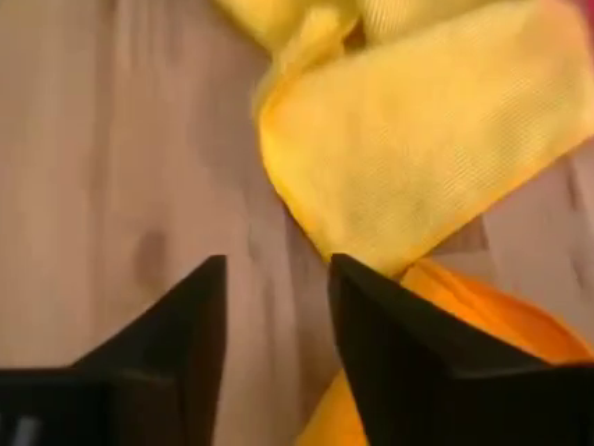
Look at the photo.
aligned with the yellow microfiber towel at (518, 322) within 4 centimeters?
no
Would the gripper still be short of the yellow microfiber towel at (518, 322) after advancing 10 centimeters in the direction it points?
no
